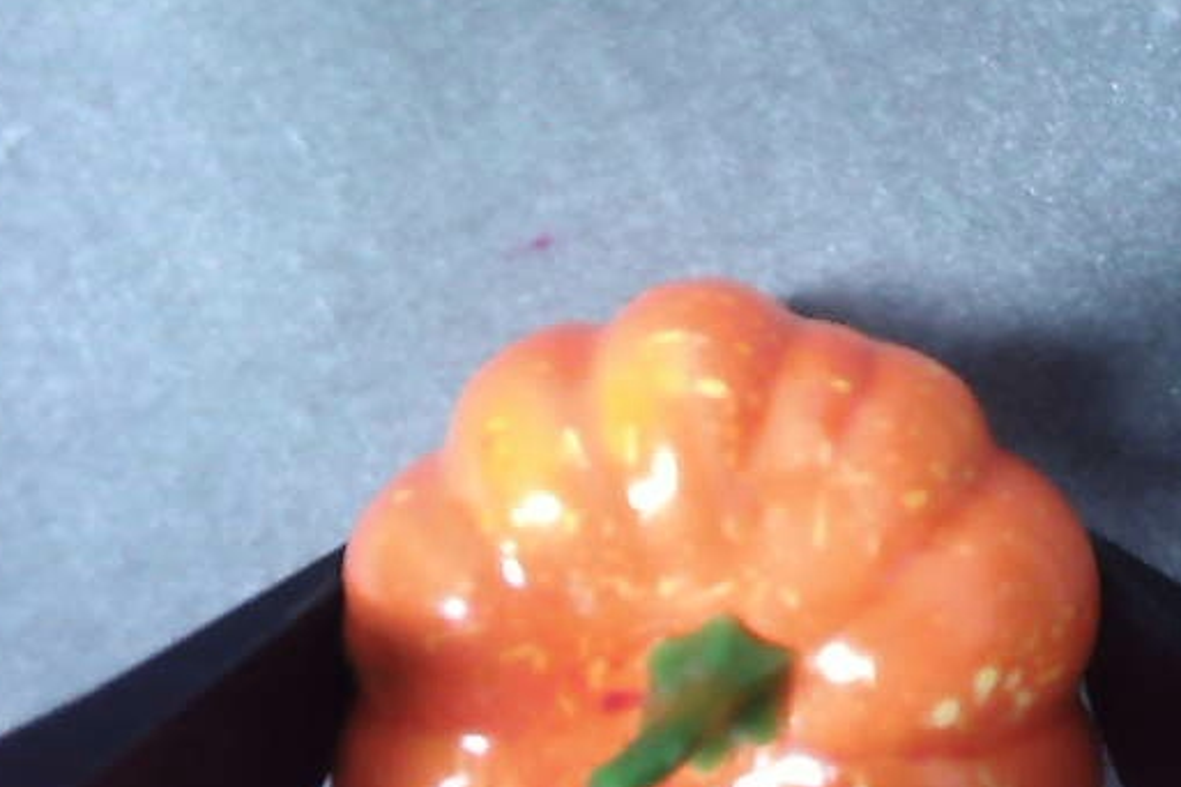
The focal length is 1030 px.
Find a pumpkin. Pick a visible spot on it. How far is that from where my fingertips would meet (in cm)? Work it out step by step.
Where the fingertips would meet: at (728, 570), depth ≈ 12.3 cm
Pumpkin: at (726, 440), depth ≈ 9.6 cm
Ahead = object depth - fingertip depth = 9.6 - 12.3 = -2.7 cm
Right of the fingertips ≈ 0.0 cm
Down from the fingertips ≈ -1.9 cm
Distance = √(ahead² + right² + down²) = √((-2.7)² + 0.0² + (-1.9)²) = 3.3 cm
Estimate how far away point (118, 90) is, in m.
0.15
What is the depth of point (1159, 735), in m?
0.10
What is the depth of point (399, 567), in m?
0.10
